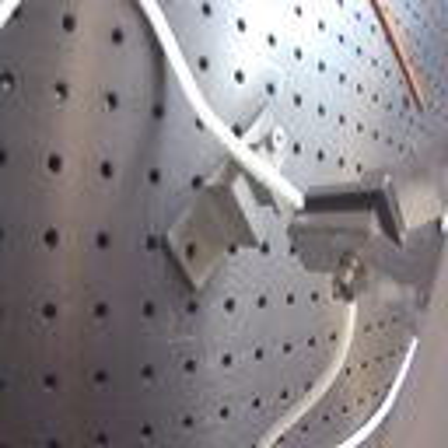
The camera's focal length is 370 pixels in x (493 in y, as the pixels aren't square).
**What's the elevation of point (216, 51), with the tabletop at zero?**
0.0 centimetres.

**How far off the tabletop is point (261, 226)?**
2.8 centimetres.

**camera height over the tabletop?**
16.5 centimetres.

